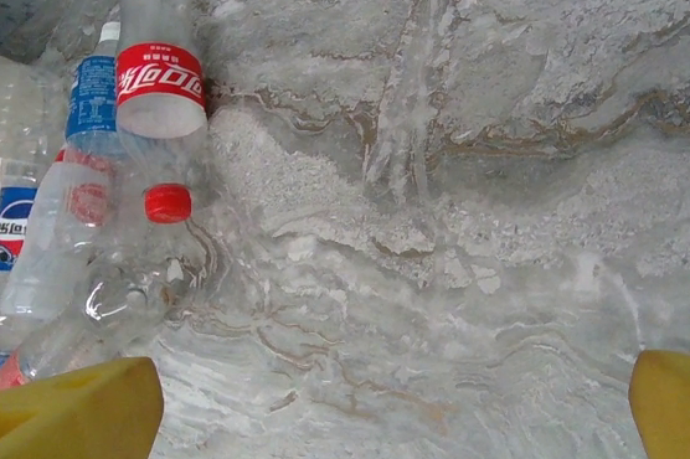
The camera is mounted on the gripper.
Would turning the camera left swing it toward or away from the red cap seen at 168,201? Answer in JSON. -> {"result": "toward"}
To tow the red cap seen at 168,201 further from the centre of the photo, which side of it should the rope be tied to, right or left? Answer in JSON. -> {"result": "left"}
